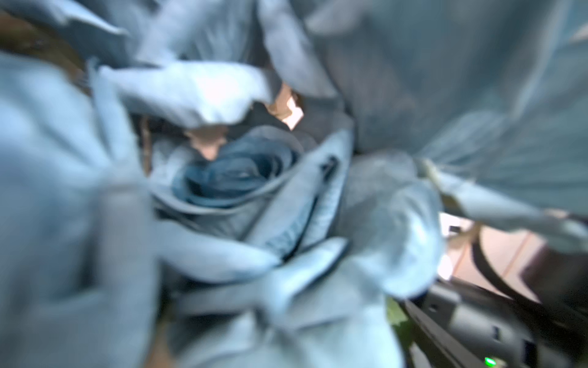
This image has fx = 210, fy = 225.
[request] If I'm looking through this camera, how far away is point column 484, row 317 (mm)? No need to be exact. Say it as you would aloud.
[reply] one hundred twelve millimetres
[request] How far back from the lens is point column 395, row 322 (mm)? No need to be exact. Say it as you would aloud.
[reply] eighty-five millimetres
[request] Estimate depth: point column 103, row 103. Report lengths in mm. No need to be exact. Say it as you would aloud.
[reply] fifty millimetres
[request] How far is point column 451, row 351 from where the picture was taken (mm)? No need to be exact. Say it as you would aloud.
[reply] sixty-two millimetres
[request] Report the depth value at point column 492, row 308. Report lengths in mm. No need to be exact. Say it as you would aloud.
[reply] one hundred fifteen millimetres
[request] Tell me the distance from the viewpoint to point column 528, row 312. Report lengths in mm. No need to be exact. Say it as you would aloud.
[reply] one hundred nineteen millimetres
